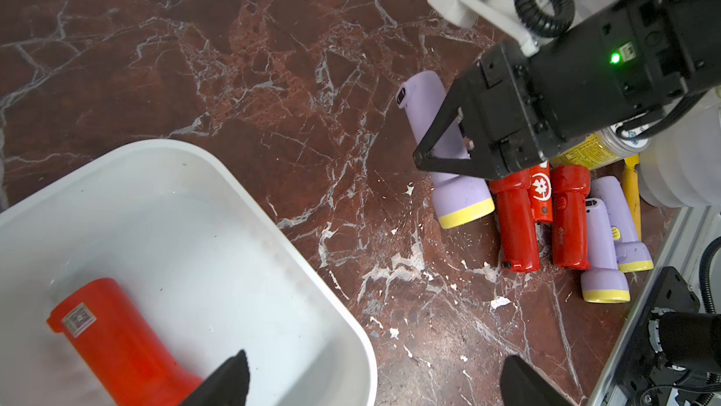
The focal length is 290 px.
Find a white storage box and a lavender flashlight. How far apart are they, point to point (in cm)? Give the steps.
White storage box: pixel (152, 219), depth ~ 24.5 cm
Lavender flashlight: pixel (603, 279), depth ~ 34.4 cm
Offset across the image ~ 46.3 cm
Depth offset = 34.4 - 24.5 = 9.9 cm
Distance = sqrt(offset across the image**2 + depth offset**2) = sqrt(46.3**2 + 9.9**2) = 47.3 cm
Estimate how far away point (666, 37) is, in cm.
12.9
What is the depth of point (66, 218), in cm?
19.7
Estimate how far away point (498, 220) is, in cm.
35.1
